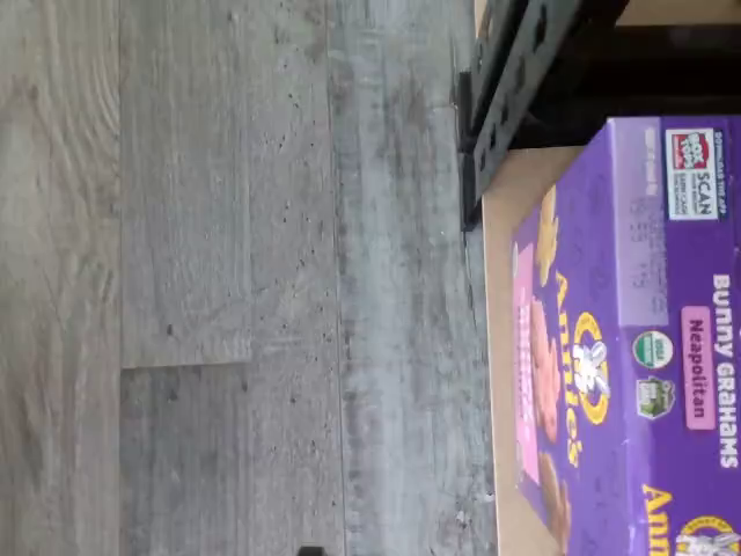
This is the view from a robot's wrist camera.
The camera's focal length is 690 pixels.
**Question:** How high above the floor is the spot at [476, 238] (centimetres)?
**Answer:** Its height is 0.0 cm.

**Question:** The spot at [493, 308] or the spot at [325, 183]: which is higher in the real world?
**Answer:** The spot at [493, 308] is higher.

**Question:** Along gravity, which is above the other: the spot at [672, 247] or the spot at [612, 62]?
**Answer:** The spot at [672, 247] is higher.

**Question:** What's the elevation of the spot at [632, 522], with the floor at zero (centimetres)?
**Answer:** Its height is 27.0 cm.

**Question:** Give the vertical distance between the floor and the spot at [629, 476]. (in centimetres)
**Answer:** Its height is 26.9 cm.

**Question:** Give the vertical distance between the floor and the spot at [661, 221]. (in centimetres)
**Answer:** Its height is 27.5 cm.

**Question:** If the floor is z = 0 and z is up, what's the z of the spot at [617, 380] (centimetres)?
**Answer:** Its height is 26.6 cm.

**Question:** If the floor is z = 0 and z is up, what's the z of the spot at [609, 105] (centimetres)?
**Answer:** It's 12.9 cm up.

